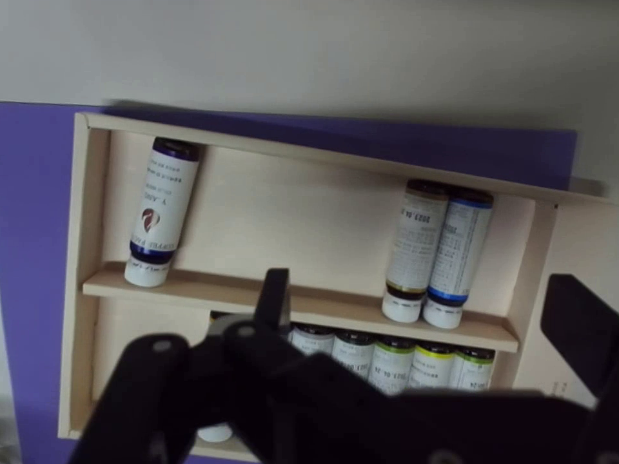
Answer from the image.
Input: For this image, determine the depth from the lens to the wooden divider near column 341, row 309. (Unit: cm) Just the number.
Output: 26.9
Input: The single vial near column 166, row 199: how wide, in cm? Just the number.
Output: 2.3
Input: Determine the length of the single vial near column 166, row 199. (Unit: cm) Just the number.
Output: 8.0
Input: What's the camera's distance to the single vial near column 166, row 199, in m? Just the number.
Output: 0.242
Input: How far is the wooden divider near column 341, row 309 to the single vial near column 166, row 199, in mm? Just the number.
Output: 112
